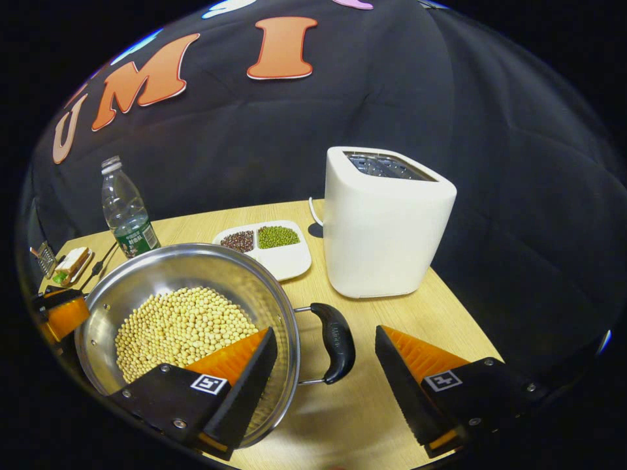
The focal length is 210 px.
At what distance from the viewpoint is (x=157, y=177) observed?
0.424 metres

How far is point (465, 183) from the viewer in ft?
1.536

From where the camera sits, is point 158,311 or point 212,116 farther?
point 212,116

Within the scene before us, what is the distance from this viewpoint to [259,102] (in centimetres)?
39.3

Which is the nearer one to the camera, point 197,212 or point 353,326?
point 353,326

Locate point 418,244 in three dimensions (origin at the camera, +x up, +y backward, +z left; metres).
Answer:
(-0.010, -0.183, -0.100)

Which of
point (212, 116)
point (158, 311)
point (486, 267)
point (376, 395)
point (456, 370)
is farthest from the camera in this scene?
point (486, 267)

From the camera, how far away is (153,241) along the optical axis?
0.226 meters

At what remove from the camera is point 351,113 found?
450 mm

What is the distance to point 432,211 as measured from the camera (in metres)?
0.162

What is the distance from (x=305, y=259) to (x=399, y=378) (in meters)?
0.221

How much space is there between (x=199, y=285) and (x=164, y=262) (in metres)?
0.056

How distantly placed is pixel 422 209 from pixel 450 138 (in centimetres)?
52.3

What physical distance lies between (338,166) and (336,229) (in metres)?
0.075

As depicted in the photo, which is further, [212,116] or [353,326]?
[212,116]

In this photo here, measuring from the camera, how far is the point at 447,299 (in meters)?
0.224

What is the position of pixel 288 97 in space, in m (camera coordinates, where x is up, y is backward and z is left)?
(0.376, -0.399, 0.065)

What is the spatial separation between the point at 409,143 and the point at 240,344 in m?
0.624

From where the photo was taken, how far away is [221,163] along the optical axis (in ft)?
1.513

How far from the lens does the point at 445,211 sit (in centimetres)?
16.4

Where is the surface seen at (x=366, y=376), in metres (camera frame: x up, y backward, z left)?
(-0.151, -0.148, -0.048)

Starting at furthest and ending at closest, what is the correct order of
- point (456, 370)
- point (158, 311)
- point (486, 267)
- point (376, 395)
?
1. point (486, 267)
2. point (158, 311)
3. point (376, 395)
4. point (456, 370)

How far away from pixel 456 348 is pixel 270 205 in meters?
0.477
